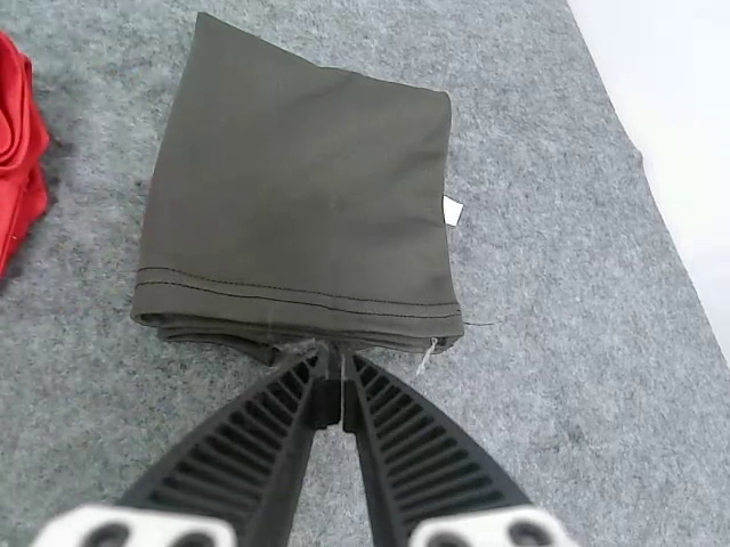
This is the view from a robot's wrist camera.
Point <535, 170> lies at roughly 386 mm from the camera.
Point <100, 431> lies at roughly 199 mm from the camera.
Point <220, 377> lies at roughly 227 mm from the camera.
Point <29, 131> lies at roughly 194 mm from the camera.
